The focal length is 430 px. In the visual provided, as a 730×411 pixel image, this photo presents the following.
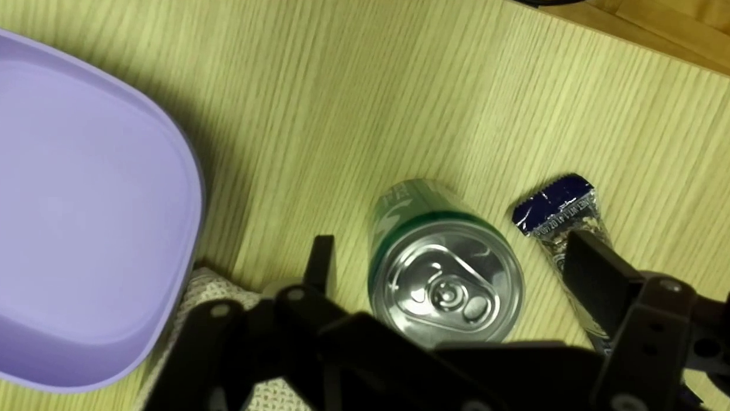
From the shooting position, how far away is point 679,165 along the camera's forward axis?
9.46 inches

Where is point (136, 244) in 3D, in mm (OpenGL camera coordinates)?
(-137, -23, -259)

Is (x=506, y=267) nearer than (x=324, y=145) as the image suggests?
Yes

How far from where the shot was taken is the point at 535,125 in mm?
239

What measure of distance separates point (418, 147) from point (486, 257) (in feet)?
0.36

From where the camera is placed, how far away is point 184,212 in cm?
25.4

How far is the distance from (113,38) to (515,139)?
23.2 cm

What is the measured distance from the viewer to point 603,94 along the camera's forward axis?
0.770 ft

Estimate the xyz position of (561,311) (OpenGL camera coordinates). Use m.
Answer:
(0.119, -0.064, -0.259)

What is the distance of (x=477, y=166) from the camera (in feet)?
0.80

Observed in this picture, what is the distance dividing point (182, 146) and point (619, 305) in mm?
200

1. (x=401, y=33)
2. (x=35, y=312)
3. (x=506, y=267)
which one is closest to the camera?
(x=506, y=267)

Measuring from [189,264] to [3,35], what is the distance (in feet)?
0.47

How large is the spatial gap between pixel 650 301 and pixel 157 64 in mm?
253

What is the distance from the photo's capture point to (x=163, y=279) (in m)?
0.26

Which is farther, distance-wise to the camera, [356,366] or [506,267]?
[506,267]

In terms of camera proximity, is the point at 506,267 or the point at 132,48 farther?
the point at 132,48

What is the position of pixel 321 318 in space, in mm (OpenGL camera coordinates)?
(-10, -26, -100)

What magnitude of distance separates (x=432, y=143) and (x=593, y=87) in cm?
9.4

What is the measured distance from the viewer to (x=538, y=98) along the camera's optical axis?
0.24 meters

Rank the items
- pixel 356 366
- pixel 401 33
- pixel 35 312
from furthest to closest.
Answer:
pixel 35 312, pixel 401 33, pixel 356 366

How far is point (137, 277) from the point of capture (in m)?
0.26

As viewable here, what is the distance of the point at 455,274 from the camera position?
5.85 inches
